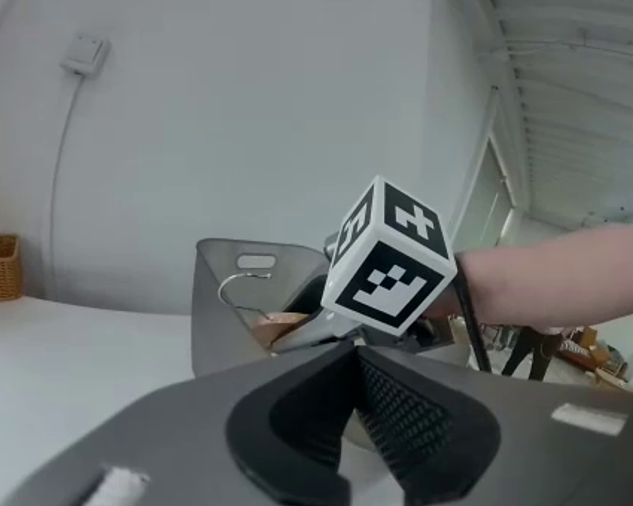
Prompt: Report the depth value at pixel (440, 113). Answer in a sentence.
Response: The camera is separated from pixel (440, 113) by 974 millimeters.

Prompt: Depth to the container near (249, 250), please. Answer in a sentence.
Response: The container near (249, 250) appears at a camera distance of 412 millimeters.

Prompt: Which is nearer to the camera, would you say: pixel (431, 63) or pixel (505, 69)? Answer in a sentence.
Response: For pixel (431, 63) versus pixel (505, 69), closer to the camera is pixel (431, 63).

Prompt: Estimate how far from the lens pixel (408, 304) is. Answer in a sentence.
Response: The depth of pixel (408, 304) is 136 millimeters.

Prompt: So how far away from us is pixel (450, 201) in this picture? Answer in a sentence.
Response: The z-distance from the camera to pixel (450, 201) is 1420 millimeters.

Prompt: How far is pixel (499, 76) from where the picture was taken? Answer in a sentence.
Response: The distance between the lens and pixel (499, 76) is 1081 millimeters.

